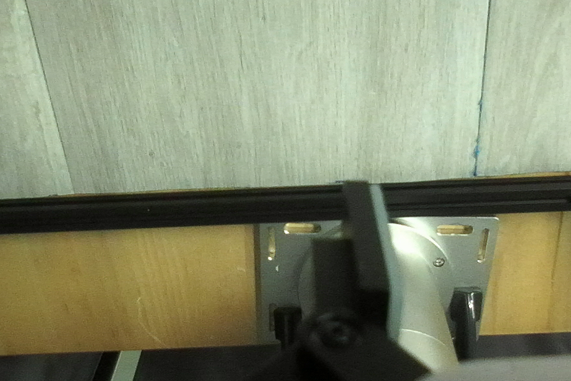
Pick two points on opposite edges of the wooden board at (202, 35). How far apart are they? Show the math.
True size ≈ 30.4 cm
Edges: (36, 35), (484, 35)
Size in the image = 484 - 36 = 448 px
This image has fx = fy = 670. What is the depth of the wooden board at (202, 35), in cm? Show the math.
Depth = focal length × true size / size in the image = 670 × 30.4 / 448 = 45.5 cm
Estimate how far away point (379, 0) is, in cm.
44.2
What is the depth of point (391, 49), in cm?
45.7
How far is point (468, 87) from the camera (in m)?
0.47
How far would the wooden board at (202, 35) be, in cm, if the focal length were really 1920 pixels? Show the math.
Depth = focal length × true size / size in the image = 1920 × 30.4 / 448 = 130.3 cm
